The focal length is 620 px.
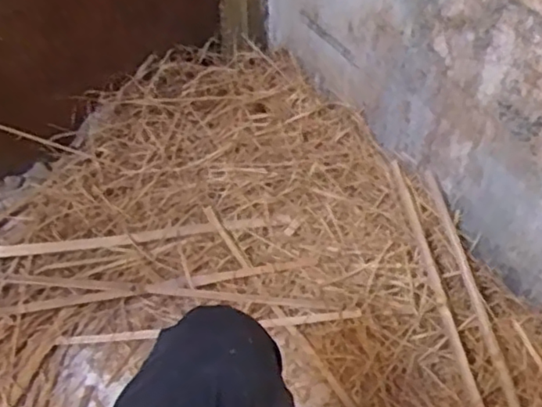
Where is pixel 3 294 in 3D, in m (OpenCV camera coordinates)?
(-0.469, 0.160, 1.116)

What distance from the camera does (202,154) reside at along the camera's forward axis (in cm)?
129.3

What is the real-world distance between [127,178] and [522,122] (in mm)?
774

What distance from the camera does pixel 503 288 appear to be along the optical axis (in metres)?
1.048

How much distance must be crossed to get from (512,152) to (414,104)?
7.99 inches

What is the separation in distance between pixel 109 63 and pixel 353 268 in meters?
0.669

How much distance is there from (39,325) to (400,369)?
2.051ft

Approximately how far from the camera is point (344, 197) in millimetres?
1205

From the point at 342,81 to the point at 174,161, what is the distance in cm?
38.5

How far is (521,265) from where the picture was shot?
39.96 inches

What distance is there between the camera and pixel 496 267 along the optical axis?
1051mm

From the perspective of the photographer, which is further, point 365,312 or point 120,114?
point 120,114

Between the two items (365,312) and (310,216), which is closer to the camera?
(365,312)

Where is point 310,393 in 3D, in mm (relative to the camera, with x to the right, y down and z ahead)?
(67, 322, 1049)

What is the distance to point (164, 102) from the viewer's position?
137.2 centimetres

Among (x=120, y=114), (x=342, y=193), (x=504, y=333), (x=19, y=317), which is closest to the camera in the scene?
(x=504, y=333)

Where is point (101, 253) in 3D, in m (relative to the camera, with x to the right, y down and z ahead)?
(-0.319, 0.095, 1.186)

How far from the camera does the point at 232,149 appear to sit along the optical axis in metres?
1.272

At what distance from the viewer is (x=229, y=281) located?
1145mm

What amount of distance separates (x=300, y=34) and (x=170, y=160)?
1.259 feet

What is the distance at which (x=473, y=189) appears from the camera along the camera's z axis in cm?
103.1

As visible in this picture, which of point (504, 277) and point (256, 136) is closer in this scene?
point (504, 277)

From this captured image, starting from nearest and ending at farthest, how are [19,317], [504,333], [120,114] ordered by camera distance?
[504,333] → [19,317] → [120,114]
